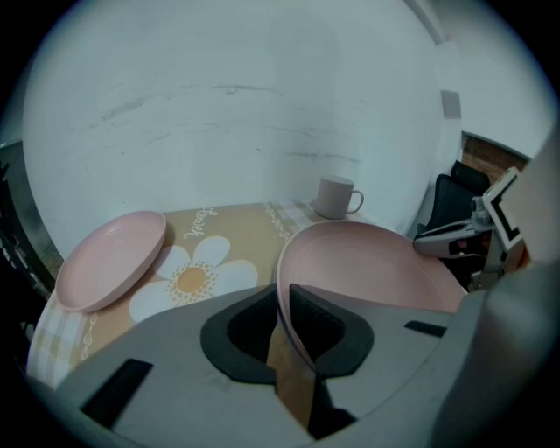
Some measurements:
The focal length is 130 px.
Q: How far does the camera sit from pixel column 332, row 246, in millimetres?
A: That's 184 millimetres.
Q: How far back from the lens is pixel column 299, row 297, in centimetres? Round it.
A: Somewhere near 8 centimetres.
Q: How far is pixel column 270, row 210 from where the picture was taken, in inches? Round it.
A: Approximately 13 inches.
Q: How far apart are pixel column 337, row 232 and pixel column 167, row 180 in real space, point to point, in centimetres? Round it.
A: About 39 centimetres apart.
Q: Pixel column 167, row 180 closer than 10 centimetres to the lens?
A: no
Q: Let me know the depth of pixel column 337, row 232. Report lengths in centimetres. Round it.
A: Looks like 20 centimetres.
